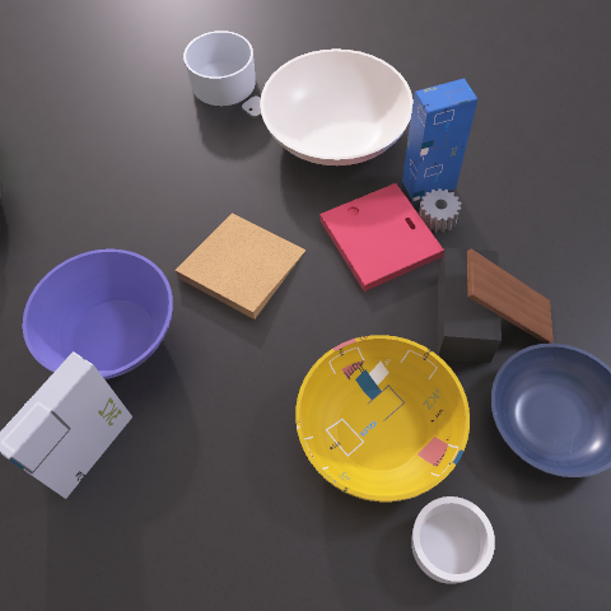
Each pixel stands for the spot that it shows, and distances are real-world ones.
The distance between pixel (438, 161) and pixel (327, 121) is 14 cm.
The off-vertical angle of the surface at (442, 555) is 90°.
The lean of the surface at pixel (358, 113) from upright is 90°.
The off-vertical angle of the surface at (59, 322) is 33°.
